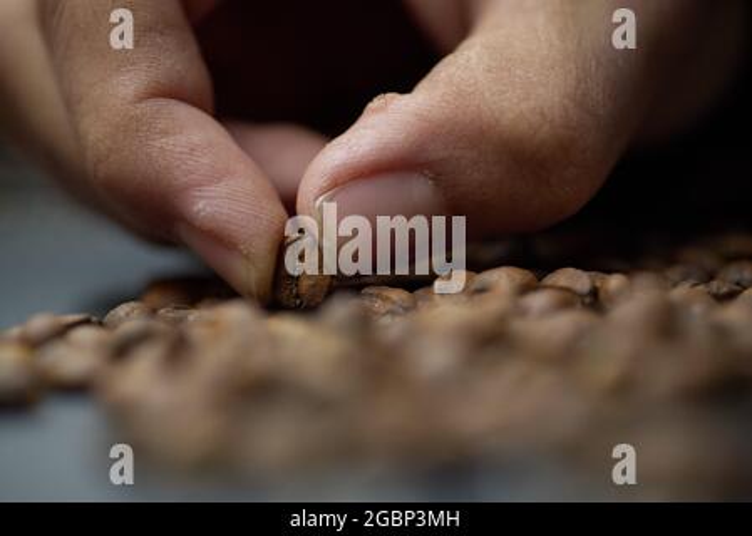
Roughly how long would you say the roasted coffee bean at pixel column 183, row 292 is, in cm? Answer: 1
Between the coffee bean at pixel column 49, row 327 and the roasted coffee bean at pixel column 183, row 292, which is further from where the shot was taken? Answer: roasted coffee bean
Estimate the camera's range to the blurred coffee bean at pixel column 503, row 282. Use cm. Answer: 17
